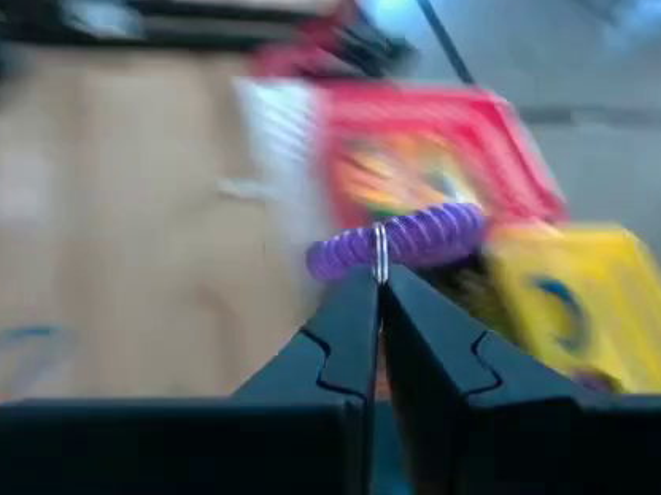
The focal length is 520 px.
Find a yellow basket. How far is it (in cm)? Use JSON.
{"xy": [601, 322], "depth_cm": 36.0}
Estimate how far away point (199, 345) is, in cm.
40.9
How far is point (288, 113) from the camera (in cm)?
38.7
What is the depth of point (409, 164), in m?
0.363
